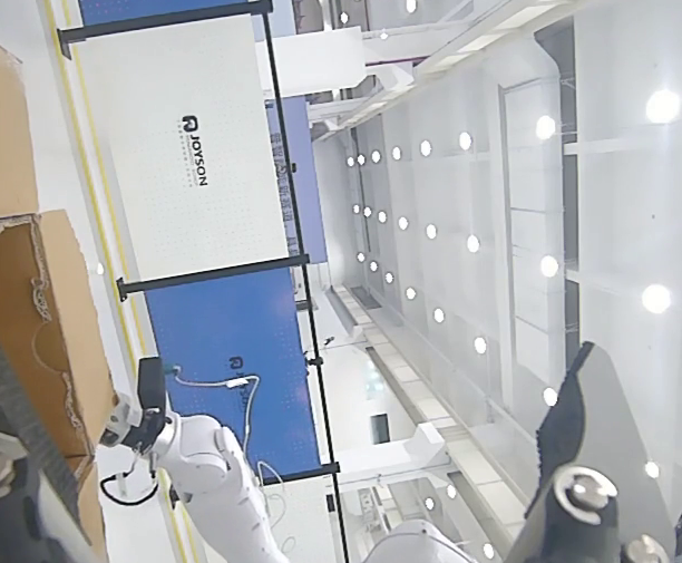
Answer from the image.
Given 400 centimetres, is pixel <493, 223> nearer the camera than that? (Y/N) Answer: N
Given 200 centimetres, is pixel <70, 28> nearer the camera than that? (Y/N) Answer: N
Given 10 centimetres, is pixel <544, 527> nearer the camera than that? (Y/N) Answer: Y
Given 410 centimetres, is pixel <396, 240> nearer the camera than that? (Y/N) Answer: N
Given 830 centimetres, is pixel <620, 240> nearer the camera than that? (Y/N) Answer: Y
